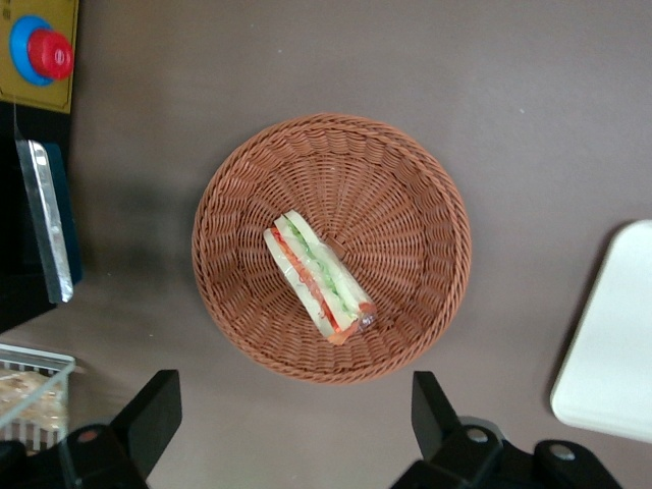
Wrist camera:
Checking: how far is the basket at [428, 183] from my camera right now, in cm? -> 39.6 cm
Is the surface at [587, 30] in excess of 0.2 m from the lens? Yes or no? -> yes
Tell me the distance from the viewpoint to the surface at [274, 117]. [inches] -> 17.1 in
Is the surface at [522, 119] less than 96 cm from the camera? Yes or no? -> yes
